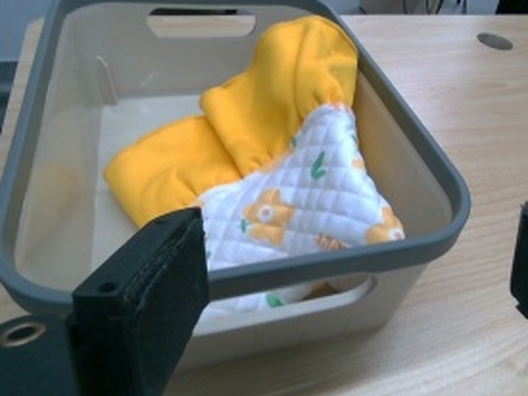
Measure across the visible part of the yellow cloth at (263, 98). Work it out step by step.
Real size ≈ 17.3 cm
Endpoints: (119, 202), (347, 39)
Size in pixels = sqrt((347 - 119)^2 + (202 - 39)^2) = 280 px
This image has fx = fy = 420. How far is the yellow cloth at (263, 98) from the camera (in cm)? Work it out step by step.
Distance from the camera = focal length * real size / size in pixels = 420 * 17.3 / 280 = 25.9 cm
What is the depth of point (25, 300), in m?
0.132
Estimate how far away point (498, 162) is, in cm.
36.3
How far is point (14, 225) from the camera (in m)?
0.153
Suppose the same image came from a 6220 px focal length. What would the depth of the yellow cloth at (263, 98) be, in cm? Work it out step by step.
Distance from the camera = focal length * real size / size in pixels = 6220 * 17.3 / 280 = 384.3 cm
